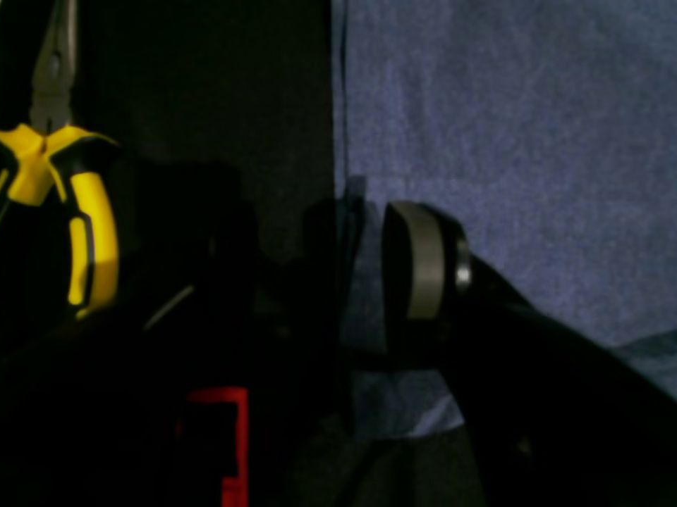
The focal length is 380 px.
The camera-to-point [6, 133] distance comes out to fifteen centimetres.
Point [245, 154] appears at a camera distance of sixteen centimetres.
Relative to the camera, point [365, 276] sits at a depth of fifteen centimetres.
